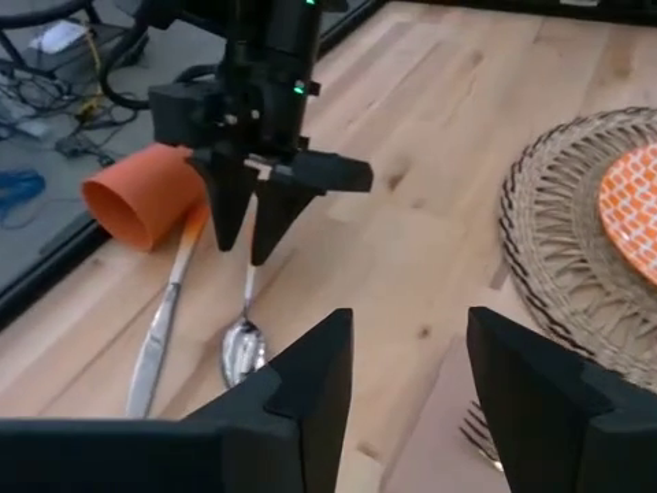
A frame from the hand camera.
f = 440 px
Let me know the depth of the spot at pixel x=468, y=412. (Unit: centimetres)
Approximately 26.4 cm.
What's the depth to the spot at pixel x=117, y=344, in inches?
The depth is 14.7 in.
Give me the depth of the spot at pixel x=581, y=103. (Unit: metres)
Close to 0.484 m.
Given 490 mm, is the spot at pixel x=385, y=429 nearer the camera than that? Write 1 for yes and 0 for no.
1
